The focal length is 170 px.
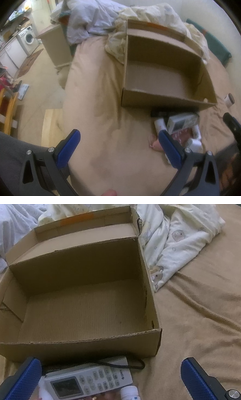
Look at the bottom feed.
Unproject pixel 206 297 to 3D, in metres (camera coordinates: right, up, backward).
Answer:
(0.171, 0.011, -0.303)

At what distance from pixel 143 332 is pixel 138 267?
0.616 feet

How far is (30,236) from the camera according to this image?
39.9 cm

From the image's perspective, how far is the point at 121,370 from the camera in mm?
210

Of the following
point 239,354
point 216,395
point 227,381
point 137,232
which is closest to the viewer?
point 216,395

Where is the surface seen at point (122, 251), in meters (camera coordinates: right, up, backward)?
(0.004, 0.094, -0.301)

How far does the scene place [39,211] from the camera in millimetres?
657

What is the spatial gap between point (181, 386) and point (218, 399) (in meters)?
0.167

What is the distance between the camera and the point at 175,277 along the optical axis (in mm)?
358

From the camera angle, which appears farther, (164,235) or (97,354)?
(164,235)

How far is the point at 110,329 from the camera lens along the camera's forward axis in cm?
29.3

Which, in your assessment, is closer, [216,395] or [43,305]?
[216,395]

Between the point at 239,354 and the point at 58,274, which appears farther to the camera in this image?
the point at 58,274

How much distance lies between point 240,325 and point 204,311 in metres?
0.077

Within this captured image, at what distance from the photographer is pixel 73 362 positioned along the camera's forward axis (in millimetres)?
235

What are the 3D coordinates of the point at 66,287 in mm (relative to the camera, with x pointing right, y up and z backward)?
(-124, 34, -369)

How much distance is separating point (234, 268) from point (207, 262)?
0.254 feet

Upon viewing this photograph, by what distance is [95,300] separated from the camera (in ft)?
1.117

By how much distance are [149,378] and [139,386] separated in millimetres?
18

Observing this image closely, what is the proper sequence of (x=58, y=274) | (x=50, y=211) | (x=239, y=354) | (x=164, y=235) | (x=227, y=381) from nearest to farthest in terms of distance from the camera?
1. (x=227, y=381)
2. (x=239, y=354)
3. (x=58, y=274)
4. (x=164, y=235)
5. (x=50, y=211)

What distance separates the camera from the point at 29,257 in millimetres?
305

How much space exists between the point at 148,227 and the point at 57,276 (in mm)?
249

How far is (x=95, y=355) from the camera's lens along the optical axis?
21.8 cm
